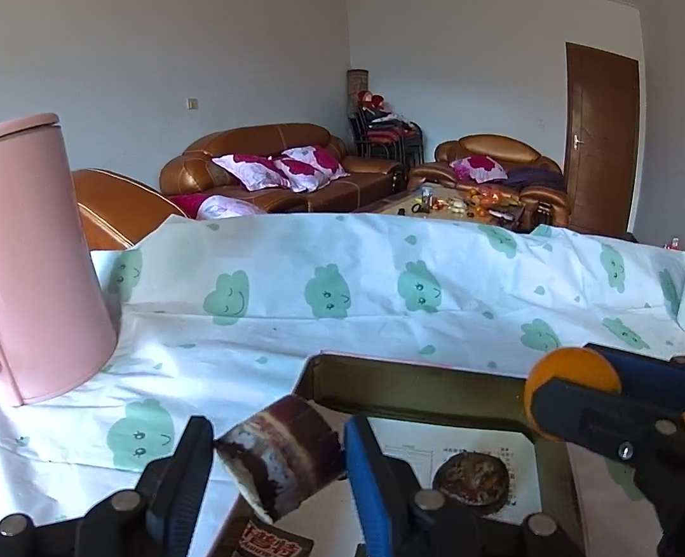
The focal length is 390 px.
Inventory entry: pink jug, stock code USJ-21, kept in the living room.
Question: For this image, determine the depth of the spot seen at (472, 479). (in mm) Just the number.
Answer: 167

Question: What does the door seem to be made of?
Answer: The door seems to be made of wood.

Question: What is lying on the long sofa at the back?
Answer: Pink and white pillows

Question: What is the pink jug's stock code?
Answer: The pink jug's stock code is USJ-21.

Question: Is the spot seen at (417, 377) out past 110 millimeters from the camera?
Answer: yep

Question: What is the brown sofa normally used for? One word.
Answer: Sitting

Question: When you look at this photo, can you tell me which of the two, the cloud-print tablecloth seen at (353, 288) or the pink kettle seen at (4, 256), is positioned farther away from the camera that took it?
Answer: cloud-print tablecloth

Question: Determine the distance from the pink kettle seen at (4, 256) to the cloud-print tablecloth seen at (353, 288). (in mm) Just the number.
Answer: 307

